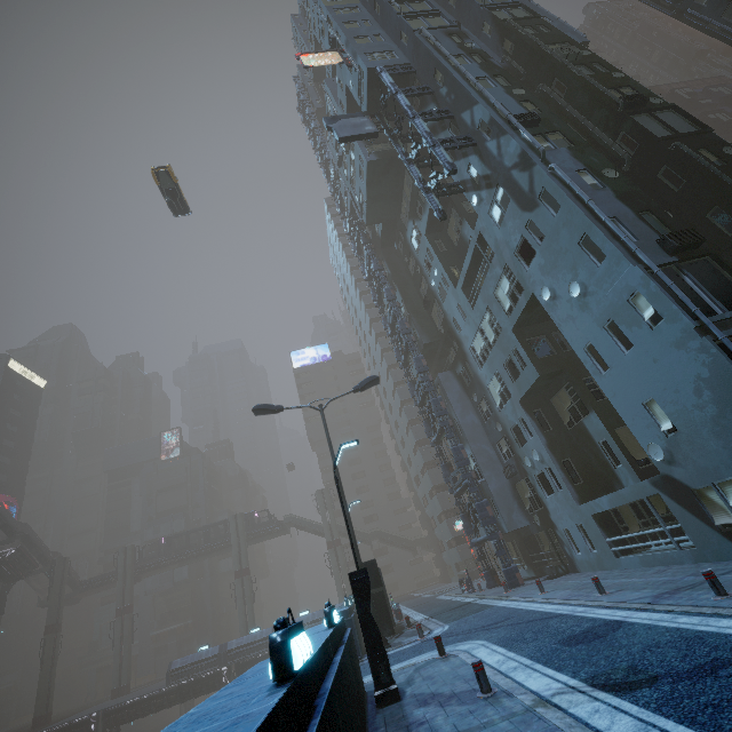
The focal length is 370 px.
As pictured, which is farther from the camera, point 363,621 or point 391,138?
point 391,138

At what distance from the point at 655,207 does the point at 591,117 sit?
8.71 meters

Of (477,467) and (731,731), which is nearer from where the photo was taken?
(731,731)

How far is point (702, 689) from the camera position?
5.23 meters

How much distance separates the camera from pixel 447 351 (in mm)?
31781

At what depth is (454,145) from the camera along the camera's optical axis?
1888 cm

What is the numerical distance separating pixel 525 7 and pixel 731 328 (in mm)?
27465

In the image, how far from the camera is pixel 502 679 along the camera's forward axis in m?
8.10

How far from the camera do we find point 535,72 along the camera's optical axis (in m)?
21.8

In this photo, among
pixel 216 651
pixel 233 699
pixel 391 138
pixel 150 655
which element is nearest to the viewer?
pixel 233 699

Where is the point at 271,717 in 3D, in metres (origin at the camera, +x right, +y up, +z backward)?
(-0.67, -2.49, -2.60)

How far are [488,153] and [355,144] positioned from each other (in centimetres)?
1639

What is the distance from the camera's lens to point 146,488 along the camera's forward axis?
74312mm

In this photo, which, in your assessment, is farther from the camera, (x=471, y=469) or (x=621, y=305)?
(x=471, y=469)

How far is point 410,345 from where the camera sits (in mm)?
30953

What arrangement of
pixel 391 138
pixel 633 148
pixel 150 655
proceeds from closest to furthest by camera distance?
pixel 633 148
pixel 391 138
pixel 150 655

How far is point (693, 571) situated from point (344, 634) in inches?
439

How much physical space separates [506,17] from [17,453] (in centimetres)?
8964

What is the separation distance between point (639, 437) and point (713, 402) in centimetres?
324

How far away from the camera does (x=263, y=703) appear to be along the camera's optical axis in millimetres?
2920

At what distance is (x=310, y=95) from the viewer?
2103 inches

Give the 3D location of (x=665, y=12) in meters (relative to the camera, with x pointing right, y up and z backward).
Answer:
(25.46, 30.13, -31.16)

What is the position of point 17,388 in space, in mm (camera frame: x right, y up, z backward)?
(-64409, -4125, -67688)
